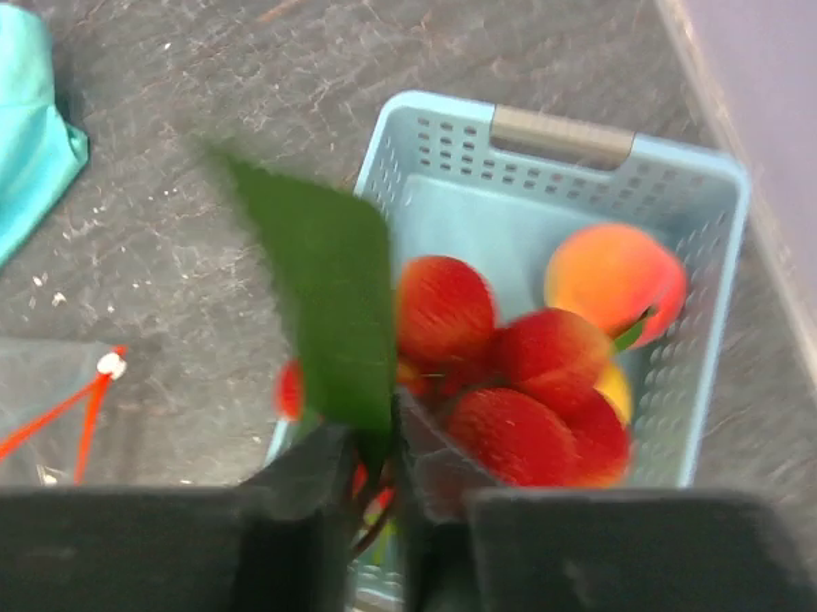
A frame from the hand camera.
**Estimate the left/right move needed to align the gripper with the teal cloth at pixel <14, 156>. (in centimeters) Don't use digits.**
twenty-eight centimetres left

**Is the orange zip strip leftward or rightward of the gripper?**
left

**Quick one: fingertip distance to the green leaf at pixel <323, 238>, in centimeters? Don't use digits.**
six centimetres

**How far to go forward till I'm level with the teal cloth, in centimeters? Don't use digits.**
twenty-eight centimetres

**Suppose you drive the end effector forward by 8.2 centimetres. Would you still come up short of the orange zip strip? Return a boolean.**
true

